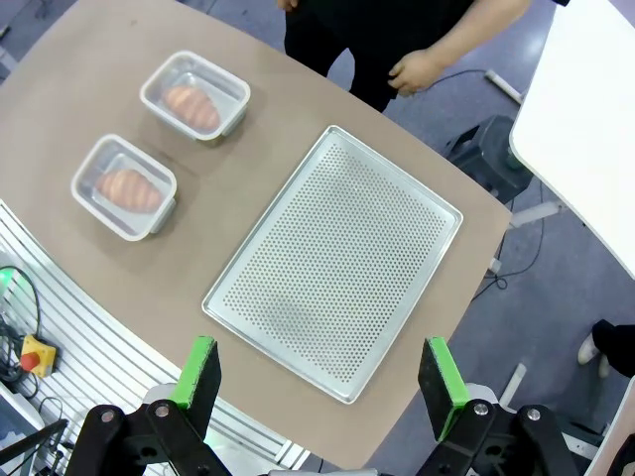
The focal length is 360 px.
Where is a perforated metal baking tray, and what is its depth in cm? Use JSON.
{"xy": [320, 288], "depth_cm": 60.5}
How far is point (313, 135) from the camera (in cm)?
64.3
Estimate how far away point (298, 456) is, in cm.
68.6
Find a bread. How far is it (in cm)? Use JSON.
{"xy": [124, 187], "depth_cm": 54.7}
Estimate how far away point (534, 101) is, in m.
0.725
